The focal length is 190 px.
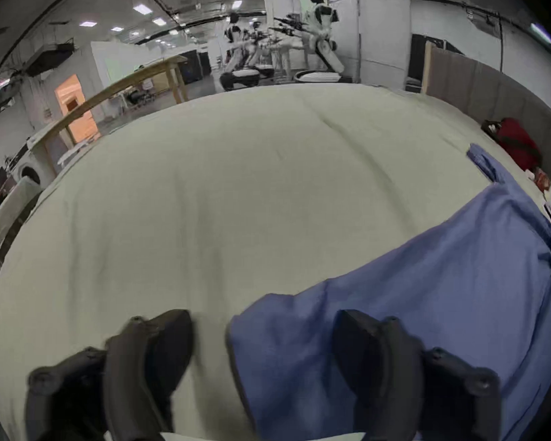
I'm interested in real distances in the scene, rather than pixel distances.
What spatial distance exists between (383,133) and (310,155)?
6.65 inches

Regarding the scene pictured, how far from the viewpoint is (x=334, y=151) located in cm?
22.6

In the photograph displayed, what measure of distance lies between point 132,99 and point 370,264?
678.2 centimetres

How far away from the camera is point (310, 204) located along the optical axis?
0.164m

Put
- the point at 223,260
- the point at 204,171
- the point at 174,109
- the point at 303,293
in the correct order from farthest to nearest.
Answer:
1. the point at 174,109
2. the point at 204,171
3. the point at 223,260
4. the point at 303,293

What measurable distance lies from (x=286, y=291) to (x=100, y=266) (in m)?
0.173

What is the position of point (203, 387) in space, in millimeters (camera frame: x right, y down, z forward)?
(-38, 91, 72)

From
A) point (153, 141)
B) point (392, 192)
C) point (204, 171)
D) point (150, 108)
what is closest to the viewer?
point (392, 192)

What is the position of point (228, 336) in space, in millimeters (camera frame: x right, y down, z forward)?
(-26, 66, 94)

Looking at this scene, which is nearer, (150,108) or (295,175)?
(295,175)

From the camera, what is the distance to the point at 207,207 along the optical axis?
168 millimetres

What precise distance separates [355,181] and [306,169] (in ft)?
0.174

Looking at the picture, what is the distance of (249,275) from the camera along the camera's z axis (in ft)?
0.396

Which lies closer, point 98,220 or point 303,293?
point 303,293

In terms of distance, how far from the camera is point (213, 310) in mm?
105

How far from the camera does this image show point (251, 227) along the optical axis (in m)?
0.149

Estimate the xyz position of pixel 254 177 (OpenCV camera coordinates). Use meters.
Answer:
(-0.022, -0.045, 0.195)

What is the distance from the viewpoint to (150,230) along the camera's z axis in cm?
15.4

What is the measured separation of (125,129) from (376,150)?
0.804 m

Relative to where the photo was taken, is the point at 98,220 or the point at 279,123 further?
the point at 279,123

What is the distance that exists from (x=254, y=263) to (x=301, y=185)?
0.300 feet

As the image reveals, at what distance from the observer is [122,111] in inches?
157.78

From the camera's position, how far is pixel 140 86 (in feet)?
12.323
